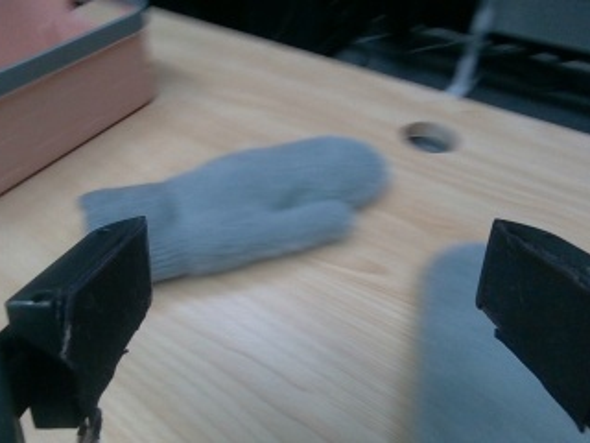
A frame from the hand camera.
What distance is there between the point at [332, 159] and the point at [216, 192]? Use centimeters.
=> I'd say 8.9 centimeters.
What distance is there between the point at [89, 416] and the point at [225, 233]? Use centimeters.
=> I'd say 18.8 centimeters.
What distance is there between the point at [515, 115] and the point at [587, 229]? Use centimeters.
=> I'd say 15.6 centimeters.
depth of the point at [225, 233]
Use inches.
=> The point at [225, 233] sits about 9.9 inches away.
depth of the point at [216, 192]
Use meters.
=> 0.271 meters from the camera.
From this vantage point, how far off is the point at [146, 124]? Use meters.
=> Roughly 0.379 meters.
